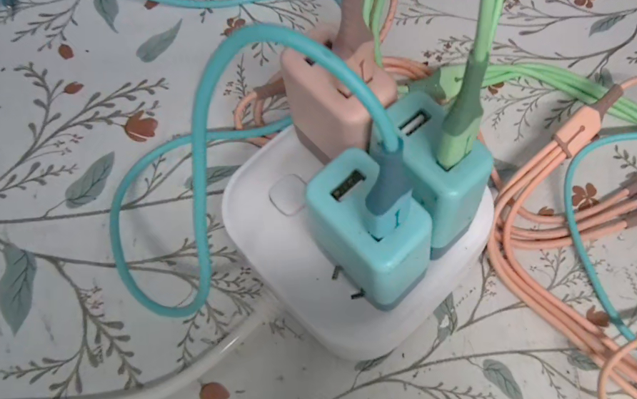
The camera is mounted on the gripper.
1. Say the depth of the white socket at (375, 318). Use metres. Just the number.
0.18
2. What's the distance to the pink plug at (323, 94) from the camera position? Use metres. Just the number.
0.18
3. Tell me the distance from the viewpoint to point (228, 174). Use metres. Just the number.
0.26
